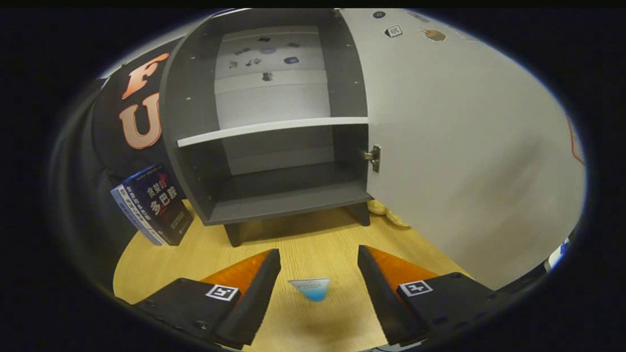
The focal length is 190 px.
The small metal hinge at (373, 158) and the spot at pixel (254, 56) are 53 centimetres apart.
Relative to the camera, the pale-edged shelf at (273, 126) sits at a depth of 31 centimetres.
The actual distance between the cabinet at (278, 164) and the pale-edged shelf at (273, 126) is close to 34 centimetres.
The estimated depth of the spot at pixel (291, 51) from the camera is 49 centimetres.
From the camera's viewpoint, the closer of the cabinet at (278, 164) and the spot at pixel (257, 262) is the spot at pixel (257, 262).
The picture puts the small metal hinge at (373, 158) at a depth of 35 centimetres.
From the lens, the spot at pixel (266, 67) is about 49 centimetres away.
